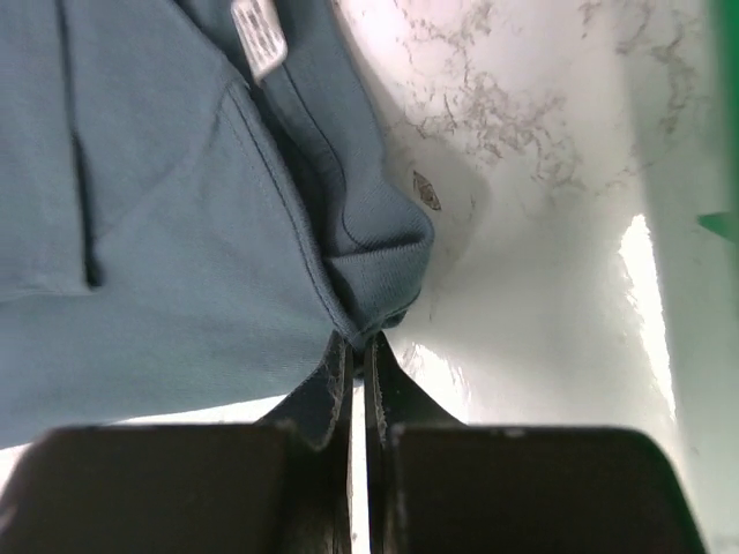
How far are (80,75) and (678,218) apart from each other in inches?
8.96

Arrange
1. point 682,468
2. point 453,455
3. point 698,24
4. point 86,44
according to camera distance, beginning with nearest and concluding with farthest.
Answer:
point 453,455, point 698,24, point 682,468, point 86,44

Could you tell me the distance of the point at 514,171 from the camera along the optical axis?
5.15 inches

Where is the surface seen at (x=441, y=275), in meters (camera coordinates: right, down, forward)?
(0.024, -0.001, 0.147)

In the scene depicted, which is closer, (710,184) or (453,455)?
(453,455)

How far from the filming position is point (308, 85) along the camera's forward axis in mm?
153

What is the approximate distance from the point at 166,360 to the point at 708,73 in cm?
22.8

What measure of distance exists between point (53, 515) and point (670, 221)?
138mm

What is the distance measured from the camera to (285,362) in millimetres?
189

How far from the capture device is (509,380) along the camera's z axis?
147 millimetres

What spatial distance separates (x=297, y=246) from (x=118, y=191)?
0.095 metres

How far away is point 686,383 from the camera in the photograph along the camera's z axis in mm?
126

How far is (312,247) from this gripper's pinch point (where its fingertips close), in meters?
0.038

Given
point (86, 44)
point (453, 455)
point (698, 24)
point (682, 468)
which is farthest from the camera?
point (86, 44)

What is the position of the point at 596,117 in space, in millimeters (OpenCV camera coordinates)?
(61, -43, 119)

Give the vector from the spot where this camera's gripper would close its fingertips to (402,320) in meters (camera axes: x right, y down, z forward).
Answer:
(0.014, -0.006, 0.008)

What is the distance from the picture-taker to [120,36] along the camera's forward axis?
17.7cm

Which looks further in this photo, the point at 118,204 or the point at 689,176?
the point at 118,204

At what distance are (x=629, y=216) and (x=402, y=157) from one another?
0.068 m

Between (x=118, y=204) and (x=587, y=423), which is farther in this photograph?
(x=118, y=204)

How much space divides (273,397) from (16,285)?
151 mm

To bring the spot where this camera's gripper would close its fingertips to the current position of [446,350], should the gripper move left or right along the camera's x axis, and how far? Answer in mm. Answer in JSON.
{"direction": "right", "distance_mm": 29}

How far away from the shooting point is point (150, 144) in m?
0.188

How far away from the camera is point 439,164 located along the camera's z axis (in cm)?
13.9

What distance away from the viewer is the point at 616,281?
127 mm

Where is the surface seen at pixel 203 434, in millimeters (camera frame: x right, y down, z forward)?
(-12, 12, 34)

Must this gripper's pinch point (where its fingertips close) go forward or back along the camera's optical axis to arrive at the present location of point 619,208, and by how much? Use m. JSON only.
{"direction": "back", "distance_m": 0.027}
